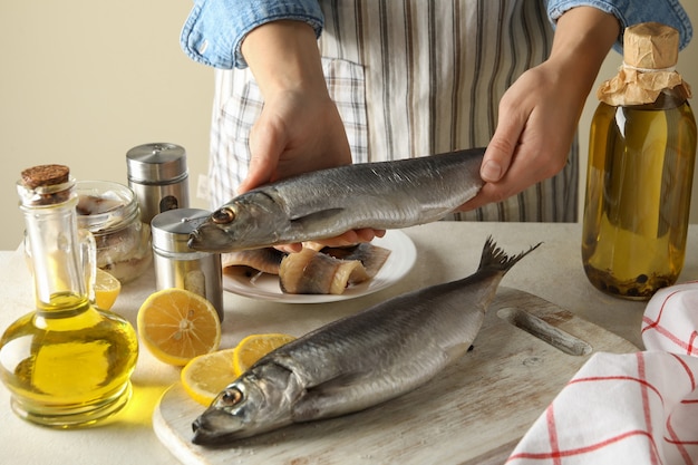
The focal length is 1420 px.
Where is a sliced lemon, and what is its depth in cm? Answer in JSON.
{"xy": [178, 326], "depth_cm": 118.4}
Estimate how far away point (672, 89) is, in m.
1.202
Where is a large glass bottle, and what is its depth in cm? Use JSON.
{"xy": [640, 171], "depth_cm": 122.5}
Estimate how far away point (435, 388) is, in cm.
112.0
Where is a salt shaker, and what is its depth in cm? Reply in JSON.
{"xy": [184, 257], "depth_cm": 120.4}
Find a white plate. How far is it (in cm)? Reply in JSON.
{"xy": [372, 286], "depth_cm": 128.0}
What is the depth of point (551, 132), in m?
1.275
